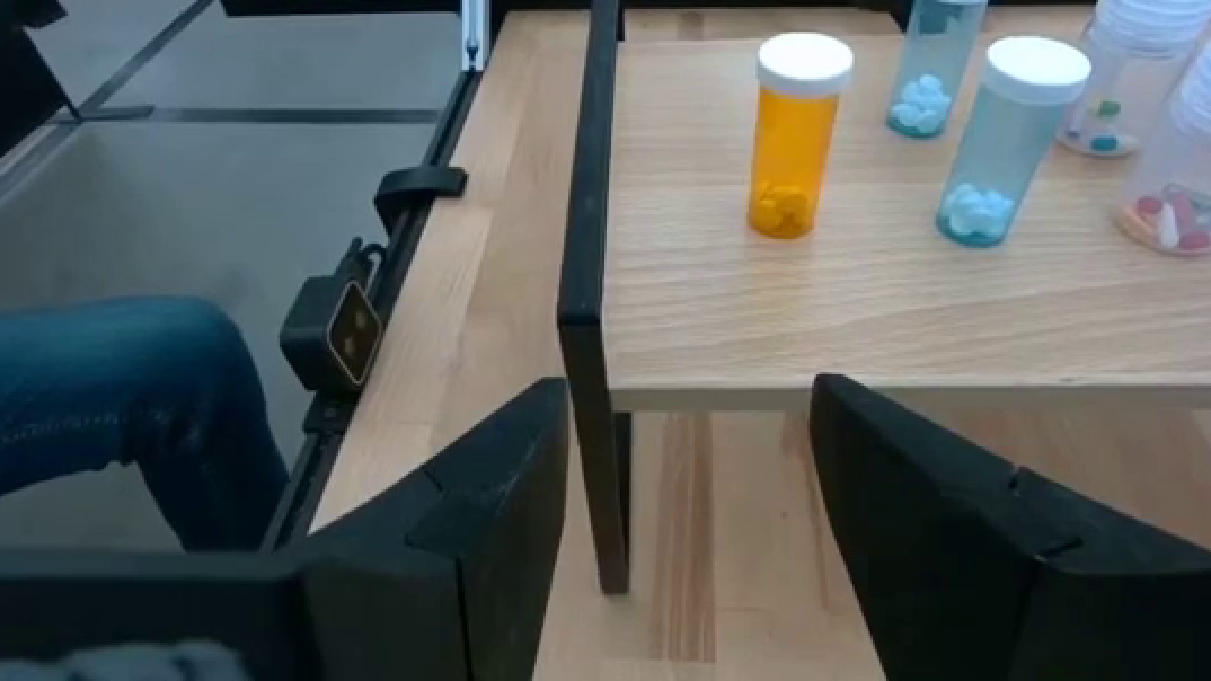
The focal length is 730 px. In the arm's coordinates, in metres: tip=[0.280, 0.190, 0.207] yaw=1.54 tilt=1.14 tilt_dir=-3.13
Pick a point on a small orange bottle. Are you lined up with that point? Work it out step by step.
Small orange bottle: at (803, 59)
Spot straight below the gripper: (697, 594)
Error right in the image ≈ 0.039 m
Error up in the image ≈ 0.124 m
Image right, in the arm's axes = (cos(yaw), sin(yaw)) = (cos(1.54), sin(1.54)) = (0.031, 1.000)
Image up, in the arm's axes = (-sin(yaw), cos(yaw)) = (-1.000, 0.031)
Move = error right · image right + error up · image up = 0.039 · (0.031, 1.000) + 0.124 · (-1.000, 0.031) = (-0.123, 0.043) m
Target = tip + move = (0.280, 0.190) + (-0.123, 0.043) = (0.157, 0.233) m
Length of the move = √((-0.123)² + 0.043²) = 0.130 m
Lined up (within 0.02 m)? 0.130 ≥ 0.02, so no
